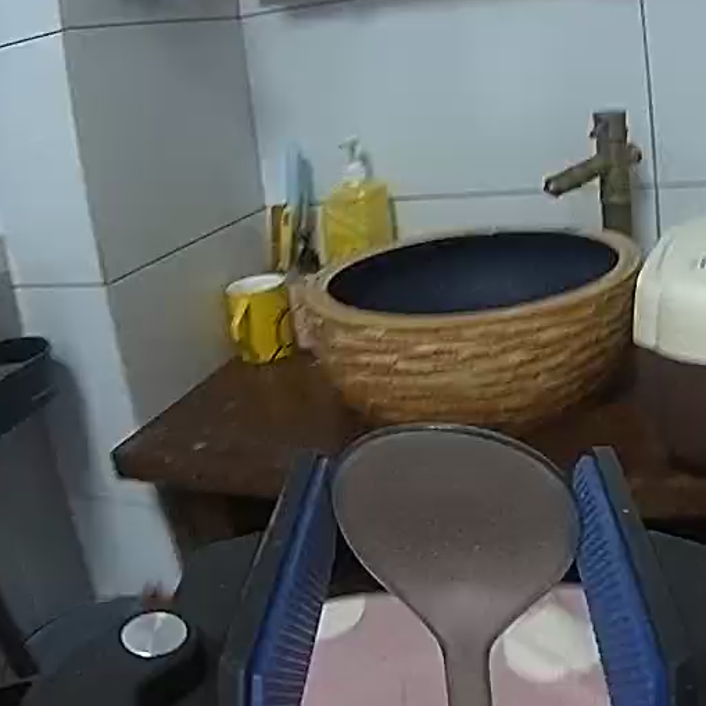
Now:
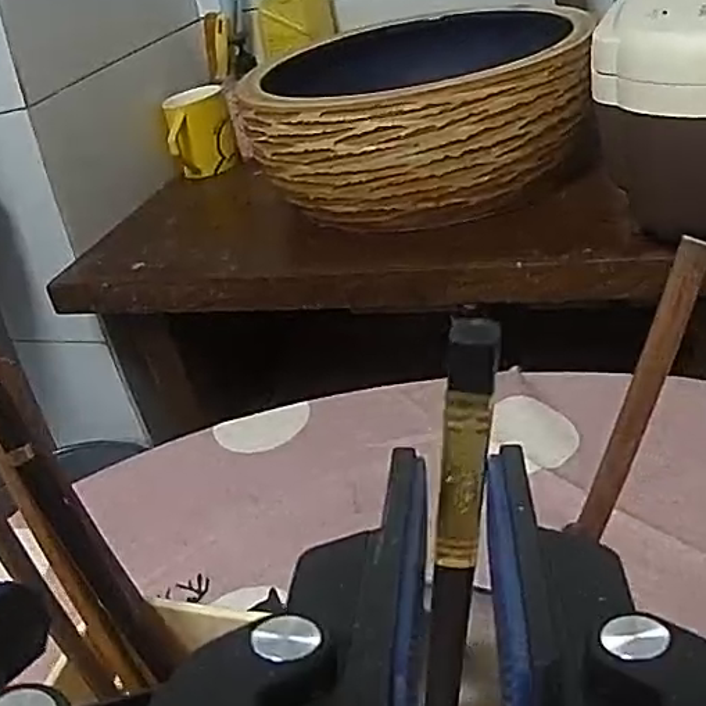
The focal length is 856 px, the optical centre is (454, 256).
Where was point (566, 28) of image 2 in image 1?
[612, 259]
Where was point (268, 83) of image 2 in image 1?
[334, 289]
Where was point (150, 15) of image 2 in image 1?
[221, 202]
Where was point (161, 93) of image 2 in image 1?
[227, 278]
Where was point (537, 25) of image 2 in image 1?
[585, 252]
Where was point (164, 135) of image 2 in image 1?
[227, 319]
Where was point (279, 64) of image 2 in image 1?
[343, 269]
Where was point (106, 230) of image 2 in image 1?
[167, 405]
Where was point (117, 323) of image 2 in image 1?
[174, 495]
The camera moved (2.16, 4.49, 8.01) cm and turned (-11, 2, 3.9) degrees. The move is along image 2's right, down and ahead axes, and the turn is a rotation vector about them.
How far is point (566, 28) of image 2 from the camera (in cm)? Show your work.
Match in image 1: (612, 259)
Lens distortion: too large to triangulate
Depth ≈ 91.0 cm
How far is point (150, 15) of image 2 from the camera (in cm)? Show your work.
Match in image 1: (221, 202)
Lens distortion: too large to triangulate
Depth ≈ 107.0 cm
